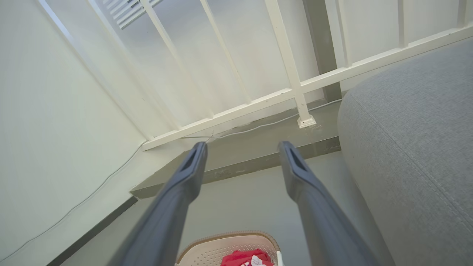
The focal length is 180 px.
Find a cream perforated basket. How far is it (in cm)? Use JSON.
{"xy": [204, 253], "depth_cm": 49.7}
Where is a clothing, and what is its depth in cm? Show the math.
Location: (240, 256)
Edge pixels: (223, 257), (269, 257)
Span in pixels = 269 - 223 = 46 px
Actual span ~ 11.7 cm
Depth = focal length * actual span / span in pixels = 180 * 11.7 / 46 = 45.8 cm
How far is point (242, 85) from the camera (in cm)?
76.7
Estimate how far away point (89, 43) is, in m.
0.796
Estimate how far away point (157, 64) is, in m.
1.007
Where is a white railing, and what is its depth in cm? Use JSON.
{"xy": [408, 50], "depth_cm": 61.1}
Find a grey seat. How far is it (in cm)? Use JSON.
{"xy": [406, 113], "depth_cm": 28.9}
